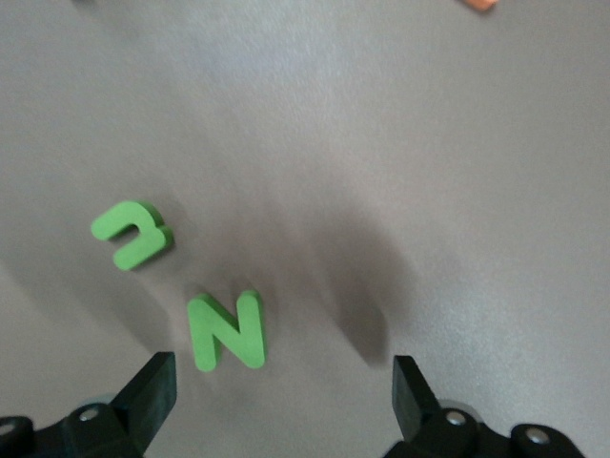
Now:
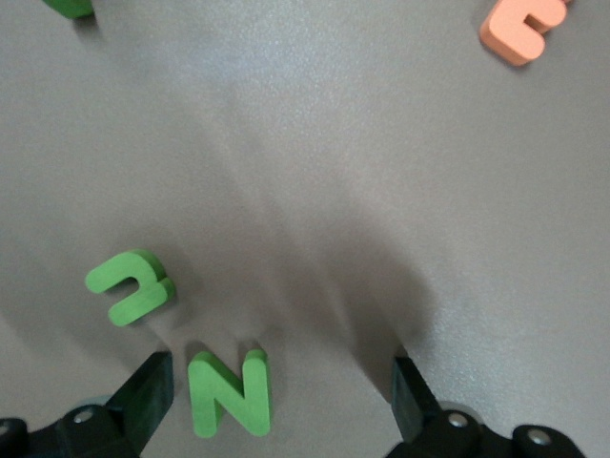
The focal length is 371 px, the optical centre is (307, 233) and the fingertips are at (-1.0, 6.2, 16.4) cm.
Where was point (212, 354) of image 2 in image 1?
[209, 295]
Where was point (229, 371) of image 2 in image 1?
[225, 310]
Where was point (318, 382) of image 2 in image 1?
[307, 330]
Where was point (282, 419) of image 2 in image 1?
[276, 354]
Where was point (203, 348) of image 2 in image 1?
[200, 290]
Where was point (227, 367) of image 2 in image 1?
[223, 307]
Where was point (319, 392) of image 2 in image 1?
[309, 337]
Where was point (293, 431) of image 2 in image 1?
[287, 366]
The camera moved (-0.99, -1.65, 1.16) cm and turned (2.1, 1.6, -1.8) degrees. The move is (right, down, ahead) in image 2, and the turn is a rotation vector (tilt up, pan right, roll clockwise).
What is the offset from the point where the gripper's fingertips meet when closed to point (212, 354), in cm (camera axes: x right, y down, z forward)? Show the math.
Match in image 1: (209, 295)
Lens distortion: small
With the camera's turn undone = (209, 295) rotated by (-2.1, -1.6, 1.8) degrees = (195, 306)
Parallax in y = 306 - 354 = -48 px
Pixels from centre = 306 - 233 = 73 px
Depth = (focal length * move down - pixels from centre * move ahead) / parallax = (371 * (-1.65) - 73 * 1.16) / (-48) = (-612.15 - 84.68) / (-48) = -696.83 / (-48) = 14.5 cm
Right of the camera = (x - centre x) * depth / focal length = (212 - 307) * 14.5 / 371 = -3.7 cm
Down from the camera = (y - centre y) * depth / focal length = (354 - 233) * 14.5 / 371 = 4.7 cm
From the fingertips = (right, down, depth) - fingertips = (-3.7, 4.7, 14.5) - (-1.0, 6.2, 16.4) = (-2.7, -1.5, -1.9) cm
Between the fingers? maybe
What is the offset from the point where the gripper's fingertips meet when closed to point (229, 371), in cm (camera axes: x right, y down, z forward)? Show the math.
Match in image 1: (225, 310)
Lens distortion: small
With the camera's turn undone = (225, 310) rotated by (-2.1, -1.6, 1.8) degrees = (211, 322)
Parallax in y = 322 - 371 = -49 px
Pixels from centre = 322 - 233 = 89 px
Depth = (focal length * move down - pixels from centre * move ahead) / parallax = (371 * (-1.65) - 89 * 1.16) / (-49) = (-612.15 - 103.24) / (-49) = -715.39 / (-49) = 14.6 cm
Right of the camera = (x - centre x) * depth / focal length = (229 - 307) * 14.6 / 371 = -3.1 cm
Down from the camera = (y - centre y) * depth / focal length = (371 - 233) * 14.6 / 371 = 5.4 cm
From the fingertips = (right, down, depth) - fingertips = (-3.1, 5.4, 14.6) - (-1.0, 6.2, 16.4) = (-2.1, -0.8, -1.8) cm
Between the fingers? maybe
